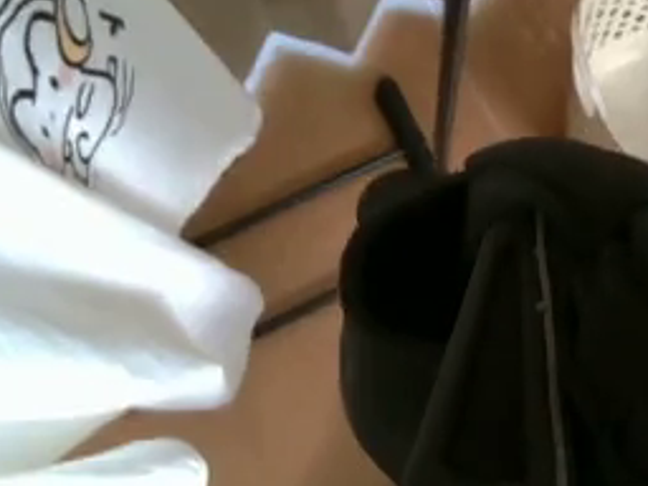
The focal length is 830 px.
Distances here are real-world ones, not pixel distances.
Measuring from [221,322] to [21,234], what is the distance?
355mm

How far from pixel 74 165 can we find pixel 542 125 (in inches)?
34.68

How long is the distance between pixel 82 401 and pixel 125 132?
12.59 inches

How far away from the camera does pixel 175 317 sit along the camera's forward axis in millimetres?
702

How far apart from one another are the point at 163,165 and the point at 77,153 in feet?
0.559

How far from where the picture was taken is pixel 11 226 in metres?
0.476

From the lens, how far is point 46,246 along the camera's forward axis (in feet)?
1.667

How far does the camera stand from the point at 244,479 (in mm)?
1233

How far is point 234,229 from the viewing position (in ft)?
4.305

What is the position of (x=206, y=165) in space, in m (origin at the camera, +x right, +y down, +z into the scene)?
(-0.117, -0.082, 0.924)

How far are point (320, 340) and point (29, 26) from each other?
2.570 feet

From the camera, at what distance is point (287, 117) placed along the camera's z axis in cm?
136.4

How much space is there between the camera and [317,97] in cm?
137.1

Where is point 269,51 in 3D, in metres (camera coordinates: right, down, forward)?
(-0.077, -0.307, 1.381)

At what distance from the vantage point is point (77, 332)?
491mm

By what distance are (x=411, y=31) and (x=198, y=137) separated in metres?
0.627

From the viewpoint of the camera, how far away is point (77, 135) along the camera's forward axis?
656 mm

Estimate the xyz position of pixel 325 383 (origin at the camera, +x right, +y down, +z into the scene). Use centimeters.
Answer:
(0.8, 21.0, 125.8)
